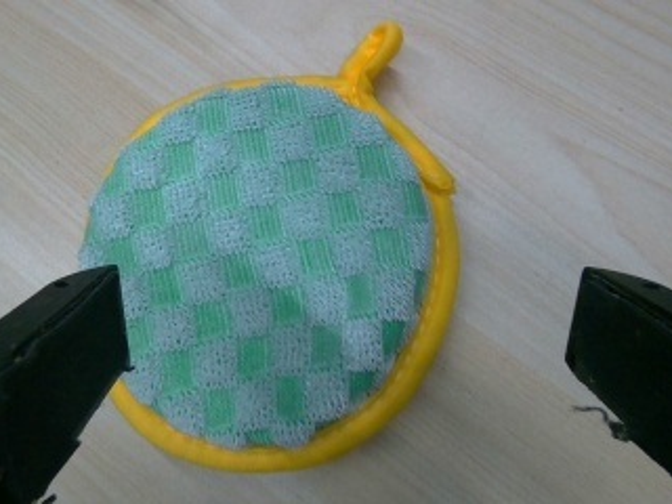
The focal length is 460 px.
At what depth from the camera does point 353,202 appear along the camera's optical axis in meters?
0.13

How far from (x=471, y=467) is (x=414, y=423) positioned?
2.1 cm

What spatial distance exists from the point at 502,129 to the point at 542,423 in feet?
0.32

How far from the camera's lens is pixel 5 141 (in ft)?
0.55

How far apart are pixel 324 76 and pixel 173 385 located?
0.11 m

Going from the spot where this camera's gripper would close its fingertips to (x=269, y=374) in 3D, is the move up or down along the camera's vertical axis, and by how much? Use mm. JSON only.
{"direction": "down", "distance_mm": 26}

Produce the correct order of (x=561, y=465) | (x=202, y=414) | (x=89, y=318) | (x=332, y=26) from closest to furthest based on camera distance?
(x=89, y=318) → (x=202, y=414) → (x=561, y=465) → (x=332, y=26)

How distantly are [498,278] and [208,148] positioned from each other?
100 millimetres

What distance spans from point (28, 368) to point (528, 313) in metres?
0.14

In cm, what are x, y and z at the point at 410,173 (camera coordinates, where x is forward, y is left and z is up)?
(12.9, -2.1, 2.2)

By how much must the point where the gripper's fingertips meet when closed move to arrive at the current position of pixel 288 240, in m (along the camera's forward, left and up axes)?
(0.012, 0.014, 0.010)

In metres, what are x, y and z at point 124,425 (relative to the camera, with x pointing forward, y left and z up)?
(0.148, 0.071, -0.058)

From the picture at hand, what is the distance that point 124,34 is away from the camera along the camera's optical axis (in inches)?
6.80

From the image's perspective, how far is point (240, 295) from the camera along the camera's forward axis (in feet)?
0.41

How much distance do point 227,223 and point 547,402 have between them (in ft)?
0.36

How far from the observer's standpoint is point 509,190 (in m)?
0.16

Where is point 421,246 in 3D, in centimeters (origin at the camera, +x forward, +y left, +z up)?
(12.4, -2.2, 0.1)

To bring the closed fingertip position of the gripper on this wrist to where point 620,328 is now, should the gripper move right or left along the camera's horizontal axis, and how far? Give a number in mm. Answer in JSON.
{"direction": "right", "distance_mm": 45}

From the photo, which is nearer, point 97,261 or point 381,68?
point 97,261

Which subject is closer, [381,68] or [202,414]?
[202,414]

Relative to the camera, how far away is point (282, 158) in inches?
5.06

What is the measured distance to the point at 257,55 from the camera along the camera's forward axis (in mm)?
169

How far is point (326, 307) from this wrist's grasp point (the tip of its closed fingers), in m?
0.01

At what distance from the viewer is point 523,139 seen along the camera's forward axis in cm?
16.0

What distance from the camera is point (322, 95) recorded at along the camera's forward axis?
133mm

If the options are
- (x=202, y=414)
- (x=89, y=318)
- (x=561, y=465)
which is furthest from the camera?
(x=561, y=465)

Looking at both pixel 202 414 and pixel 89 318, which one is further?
pixel 202 414
